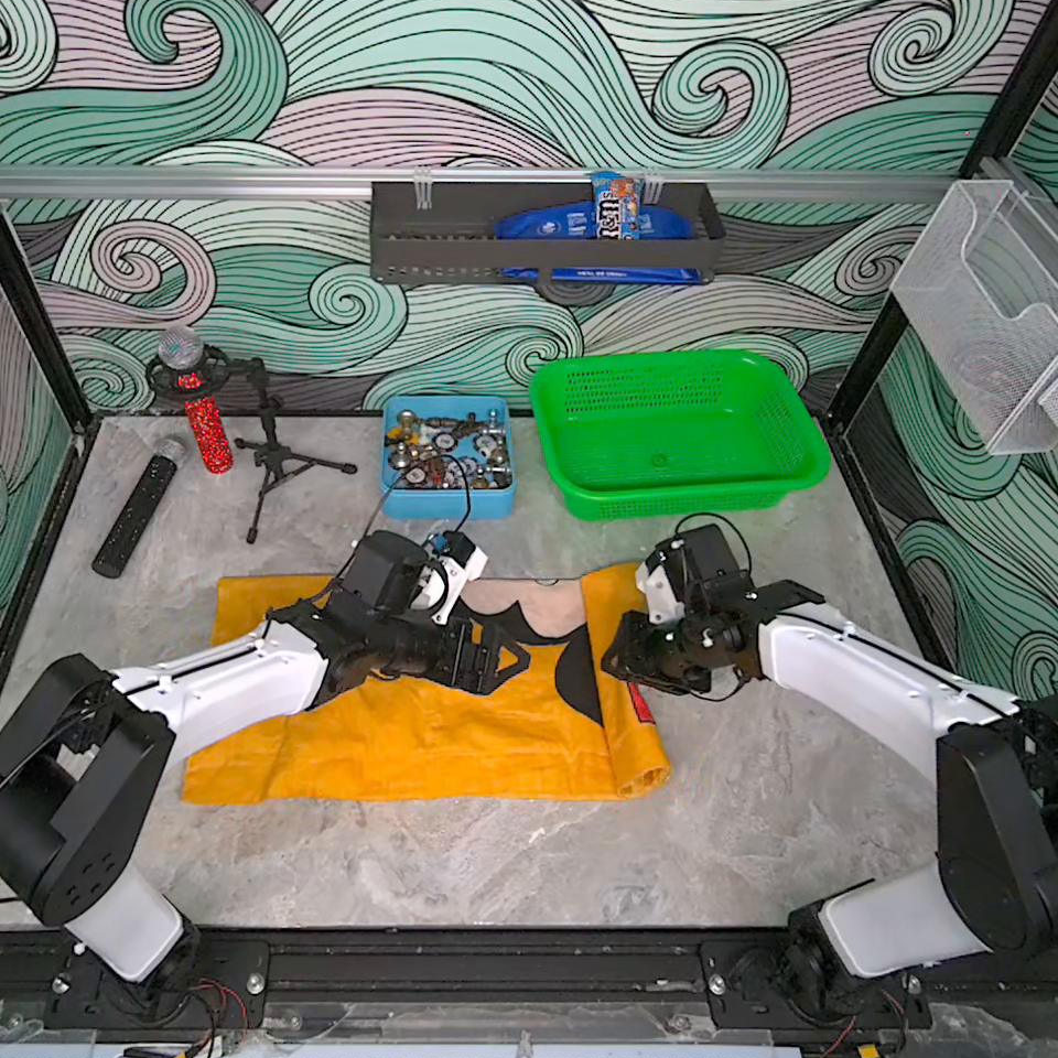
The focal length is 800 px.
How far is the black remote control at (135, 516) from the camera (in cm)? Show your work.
Real size ≈ 18.9 cm
Opposite edges: (103, 576), (167, 457)
Size in pixels = √((167 − 103)² + (576 − 457)²) = 135 px
Depth = focal length × real size ÷ size in pixels = 800 × 18.9 ÷ 135 = 112.0 cm
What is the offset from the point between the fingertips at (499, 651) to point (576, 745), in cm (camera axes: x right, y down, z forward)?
9.0, 11.3, 4.1
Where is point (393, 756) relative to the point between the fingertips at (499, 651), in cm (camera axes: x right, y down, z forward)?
-11.4, 12.3, 3.2
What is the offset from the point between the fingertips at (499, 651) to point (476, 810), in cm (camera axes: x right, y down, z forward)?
-2.4, 17.1, 0.3
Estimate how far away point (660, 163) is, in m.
0.974
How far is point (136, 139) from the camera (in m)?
0.958
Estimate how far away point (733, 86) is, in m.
0.903
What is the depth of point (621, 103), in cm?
91.4
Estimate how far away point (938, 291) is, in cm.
98.4
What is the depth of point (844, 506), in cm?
113.5
